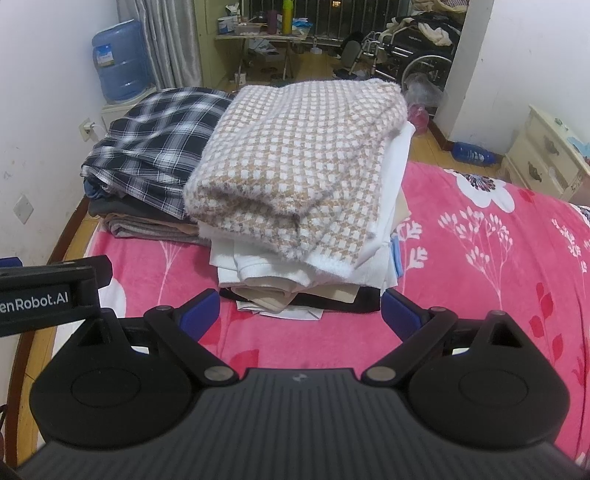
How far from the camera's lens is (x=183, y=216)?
364mm

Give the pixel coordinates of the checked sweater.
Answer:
[306, 162]

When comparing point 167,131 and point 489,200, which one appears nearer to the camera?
point 167,131

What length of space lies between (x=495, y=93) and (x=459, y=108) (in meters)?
0.27

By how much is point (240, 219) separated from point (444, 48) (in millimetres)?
1957

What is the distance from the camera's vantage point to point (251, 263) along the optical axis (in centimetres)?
32.2

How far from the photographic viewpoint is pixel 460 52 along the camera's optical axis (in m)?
1.15

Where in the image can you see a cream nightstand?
[549,155]

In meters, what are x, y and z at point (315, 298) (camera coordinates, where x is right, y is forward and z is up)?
(0.023, 0.386, -0.077)

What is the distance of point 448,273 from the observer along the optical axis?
422mm

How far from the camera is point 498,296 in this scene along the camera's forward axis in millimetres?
392

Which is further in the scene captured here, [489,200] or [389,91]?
[489,200]

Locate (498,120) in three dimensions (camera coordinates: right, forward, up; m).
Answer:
(1.238, 1.254, 0.775)

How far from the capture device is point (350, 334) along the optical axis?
14.56 inches

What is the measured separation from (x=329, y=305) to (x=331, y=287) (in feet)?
0.13

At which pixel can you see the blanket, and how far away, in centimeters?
[479,259], 43.8 centimeters

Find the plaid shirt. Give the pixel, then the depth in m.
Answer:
(154,133), 0.367 m

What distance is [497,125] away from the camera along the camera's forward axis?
128.3 centimetres

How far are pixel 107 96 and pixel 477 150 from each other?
224.3 cm

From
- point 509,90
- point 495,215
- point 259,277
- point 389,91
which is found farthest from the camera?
point 509,90

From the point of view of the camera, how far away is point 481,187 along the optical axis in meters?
0.55
